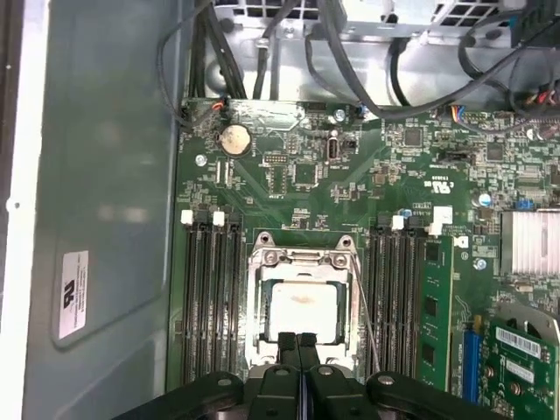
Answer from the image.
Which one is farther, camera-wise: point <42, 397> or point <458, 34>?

point <458, 34>

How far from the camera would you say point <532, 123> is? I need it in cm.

24.1

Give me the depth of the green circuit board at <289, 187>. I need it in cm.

23.9

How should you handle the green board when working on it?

Gently, with static protection

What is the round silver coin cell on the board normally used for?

It keeps the clock and settings powered when the computer is unplugged.

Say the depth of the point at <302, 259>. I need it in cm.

23.1

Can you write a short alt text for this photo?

A robot gripper reaches over a green computer motherboard inside a metal case.

